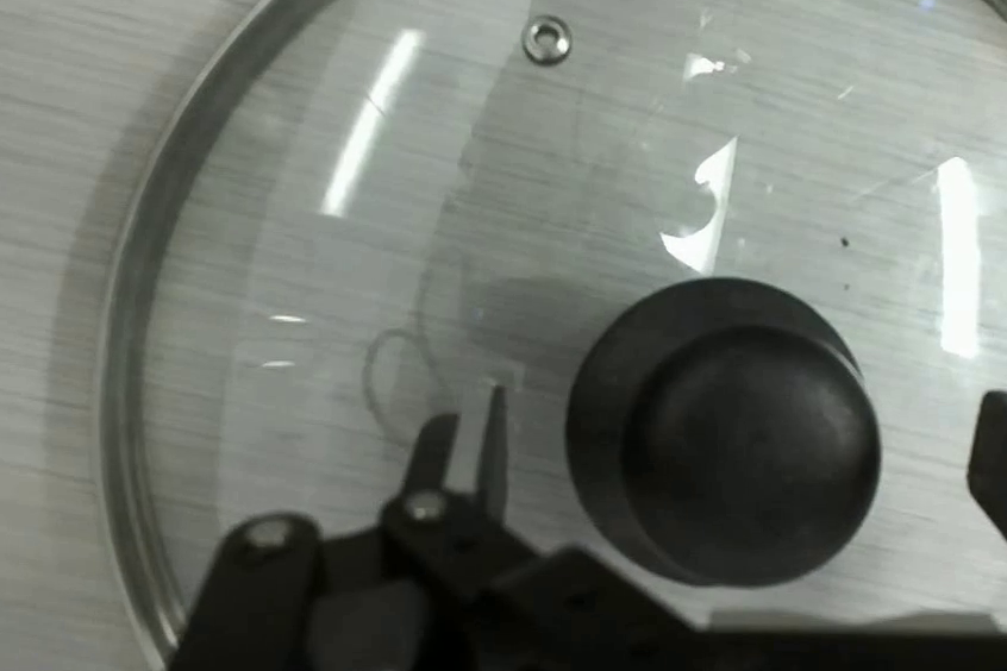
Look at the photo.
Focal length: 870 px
[request] At which pixel can you see a knob, and how far away, in m?
[reply] (750, 452), 0.160 metres
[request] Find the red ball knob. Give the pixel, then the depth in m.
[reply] not visible
